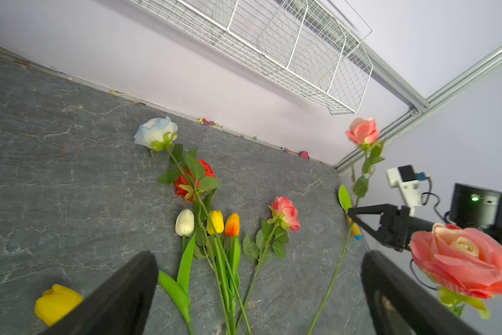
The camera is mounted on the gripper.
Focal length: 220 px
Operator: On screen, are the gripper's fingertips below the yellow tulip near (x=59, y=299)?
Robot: no
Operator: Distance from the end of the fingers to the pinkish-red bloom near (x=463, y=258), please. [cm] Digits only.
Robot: 23.0
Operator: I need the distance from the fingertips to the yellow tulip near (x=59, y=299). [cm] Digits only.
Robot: 31.5
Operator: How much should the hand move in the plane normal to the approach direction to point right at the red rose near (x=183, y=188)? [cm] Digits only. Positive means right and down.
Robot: -14.8, 19.6
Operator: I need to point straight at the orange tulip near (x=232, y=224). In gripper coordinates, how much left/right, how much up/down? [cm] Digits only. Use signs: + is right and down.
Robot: -4.9, 26.9
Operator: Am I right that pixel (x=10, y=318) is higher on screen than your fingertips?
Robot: no
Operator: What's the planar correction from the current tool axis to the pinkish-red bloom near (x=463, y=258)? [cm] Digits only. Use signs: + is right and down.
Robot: 19.6, 9.7
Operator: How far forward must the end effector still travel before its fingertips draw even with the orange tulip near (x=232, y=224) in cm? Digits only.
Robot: 27.0
